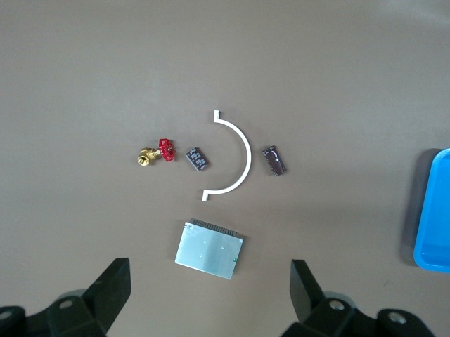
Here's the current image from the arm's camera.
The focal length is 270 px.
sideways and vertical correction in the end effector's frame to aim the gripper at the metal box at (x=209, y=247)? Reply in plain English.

The gripper should go 28 millimeters to the left and 141 millimeters down.

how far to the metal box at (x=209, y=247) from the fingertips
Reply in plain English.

441 millimeters away.

